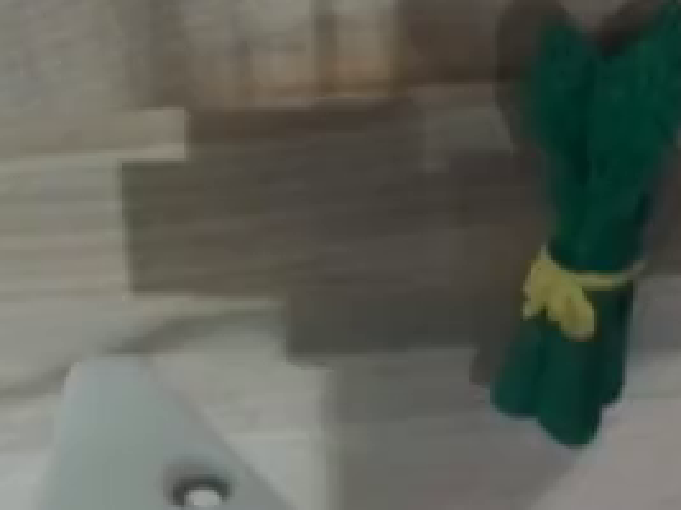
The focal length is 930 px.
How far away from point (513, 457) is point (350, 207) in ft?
0.274

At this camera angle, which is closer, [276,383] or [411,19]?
[411,19]

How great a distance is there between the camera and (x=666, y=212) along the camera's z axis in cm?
21.7

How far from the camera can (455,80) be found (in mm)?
202

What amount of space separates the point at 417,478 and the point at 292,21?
12.2 centimetres

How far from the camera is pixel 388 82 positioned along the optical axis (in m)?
0.201

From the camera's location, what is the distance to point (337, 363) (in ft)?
0.750

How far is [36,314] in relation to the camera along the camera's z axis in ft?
0.715

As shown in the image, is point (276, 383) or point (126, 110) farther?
point (276, 383)

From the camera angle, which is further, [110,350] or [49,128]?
[110,350]

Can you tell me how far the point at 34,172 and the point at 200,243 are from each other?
0.130 feet

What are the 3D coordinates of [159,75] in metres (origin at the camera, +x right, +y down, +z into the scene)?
(-0.038, -0.038, 0.197)

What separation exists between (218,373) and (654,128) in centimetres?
11.5

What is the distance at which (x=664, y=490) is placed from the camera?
25.1 cm

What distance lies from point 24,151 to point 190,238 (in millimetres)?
41

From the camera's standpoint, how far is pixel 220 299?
0.720 feet

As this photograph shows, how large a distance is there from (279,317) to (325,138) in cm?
4.5

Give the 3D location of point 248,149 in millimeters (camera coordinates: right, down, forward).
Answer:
(-20, -23, 205)

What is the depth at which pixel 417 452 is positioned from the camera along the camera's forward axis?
0.791ft

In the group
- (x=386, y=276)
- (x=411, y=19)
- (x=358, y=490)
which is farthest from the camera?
(x=358, y=490)

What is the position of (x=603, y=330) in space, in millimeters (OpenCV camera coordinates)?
(55, 16, 196)

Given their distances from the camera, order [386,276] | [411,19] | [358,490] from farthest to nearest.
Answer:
[358,490]
[386,276]
[411,19]

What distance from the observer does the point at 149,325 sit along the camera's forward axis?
0.221 meters
